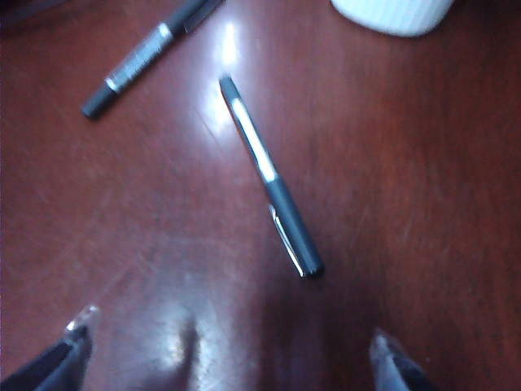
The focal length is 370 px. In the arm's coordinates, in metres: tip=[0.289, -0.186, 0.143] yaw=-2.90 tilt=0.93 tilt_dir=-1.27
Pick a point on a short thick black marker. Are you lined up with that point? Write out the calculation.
Short thick black marker: at (270, 182)
Going straight down, the gripper lands at: (261, 354)
Error right in the picture ≈ 0.004 m
Error up in the picture ≈ 0.090 m
Picture right, in the arm's axes = (cos(yaw), sin(yaw)) = (cos(-2.90), sin(-2.90)) = (-0.971, -0.239)
Picture up, in the arm's axes = (-sin(yaw), cos(yaw)) = (0.239, -0.971)
Move = error right * picture right + error up * picture up = 0.004 * (-0.971, -0.239) + 0.090 * (0.239, -0.971) = (0.018, -0.088) m
Target = tip + move = (0.289, -0.186) + (0.018, -0.088) = (0.307, -0.274) m
Distance to move = sqrt(0.018^2 + (-0.088)^2) = 0.090 m
Lined up (within 0.02 m)? 0.090 >= 0.02, so no
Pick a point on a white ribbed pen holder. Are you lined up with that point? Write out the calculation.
White ribbed pen holder: at (395, 12)
Going straight down, the gripper lands at: (261, 354)
Error right in the picture ≈ 0.083 m
Error up in the picture ≈ 0.206 m
Picture right, in the arm's axes = (cos(yaw), sin(yaw)) = (cos(-2.90), sin(-2.90)) = (-0.971, -0.239)
Picture up, in the arm's axes = (-sin(yaw), cos(yaw)) = (0.239, -0.971)
Move = error right * picture right + error up * picture up = 0.083 * (-0.971, -0.239) + 0.206 * (0.239, -0.971) = (-0.031, -0.220) m
Target = tip + move = (0.289, -0.186) + (-0.031, -0.220) = (0.258, -0.406) m
Distance to move = sqrt((-0.031)^2 + (-0.220)^2) = 0.222 m
Lined up (within 0.02 m)? 0.222 >= 0.02, so no
